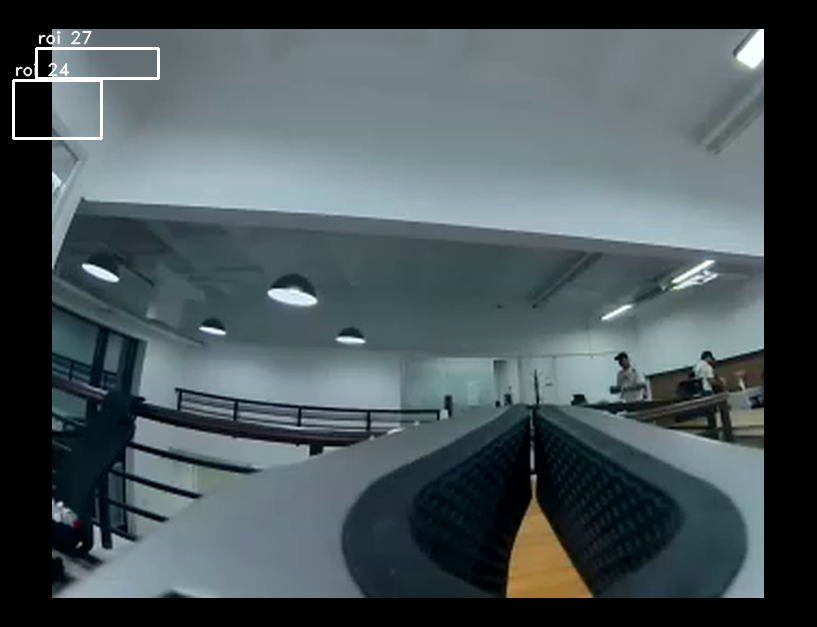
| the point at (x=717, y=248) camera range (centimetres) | 188 |
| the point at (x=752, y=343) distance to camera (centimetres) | 378 |
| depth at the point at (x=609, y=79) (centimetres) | 209 |
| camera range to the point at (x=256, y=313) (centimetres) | 781 |
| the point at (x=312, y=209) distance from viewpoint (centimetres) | 204 |
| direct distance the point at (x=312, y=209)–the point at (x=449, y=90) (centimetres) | 150 |
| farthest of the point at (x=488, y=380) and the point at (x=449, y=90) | point at (x=488, y=380) |
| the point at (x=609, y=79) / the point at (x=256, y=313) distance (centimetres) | 801 |
